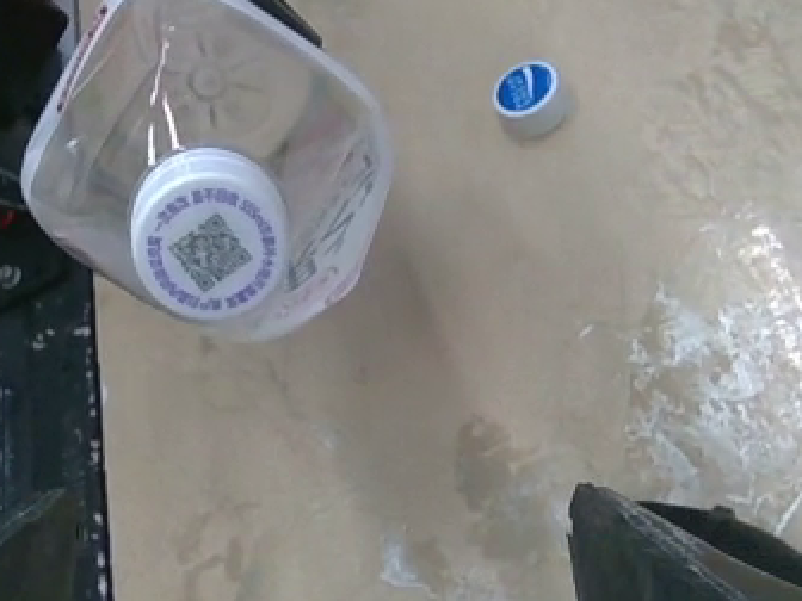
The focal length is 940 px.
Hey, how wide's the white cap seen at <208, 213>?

Around 2.8 cm

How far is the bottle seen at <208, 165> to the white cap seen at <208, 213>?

Around 0.9 cm

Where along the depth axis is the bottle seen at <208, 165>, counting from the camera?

Around 17.1 cm

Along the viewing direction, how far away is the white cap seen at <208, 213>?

Around 17.1 cm

